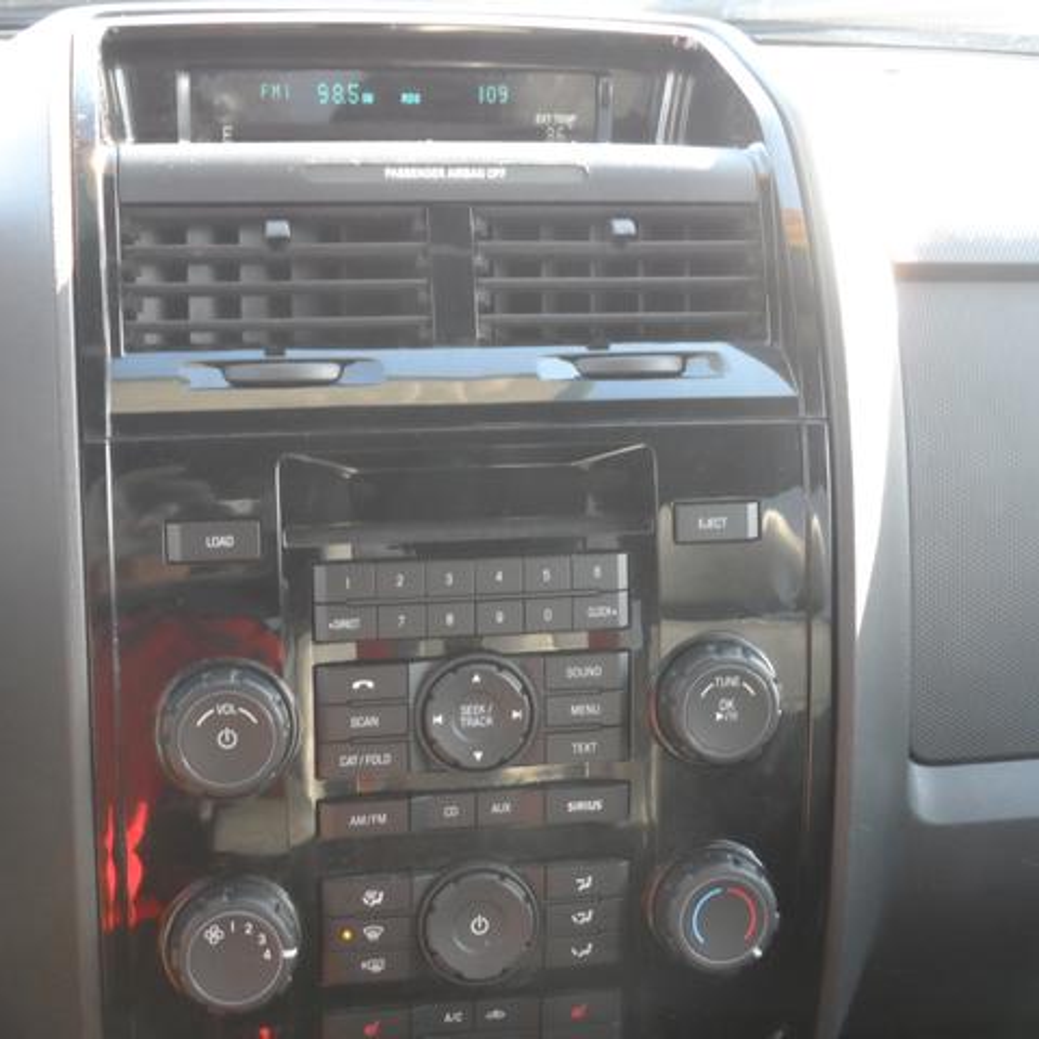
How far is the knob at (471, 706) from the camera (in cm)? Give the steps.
Endpoints: (419, 711), (535, 711)
True size ≈ 4.3 cm
Size in the image = 535 - 419 = 116 px
Focal length ≈ 1640 px
Distance = focal length × true size / size in the image = 1640 × 4.3 / 116 = 60.8 cm
